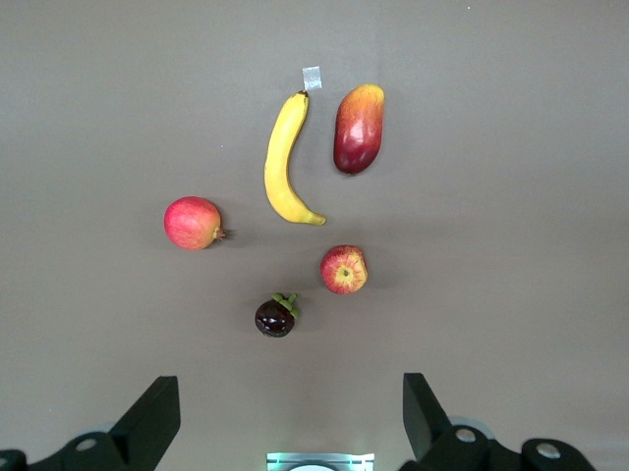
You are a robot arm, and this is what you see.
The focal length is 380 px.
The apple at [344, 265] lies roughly 38 cm from the fingertips.
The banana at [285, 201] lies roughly 40 cm from the fingertips.
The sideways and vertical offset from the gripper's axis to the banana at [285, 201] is 4 cm left and 8 cm up.
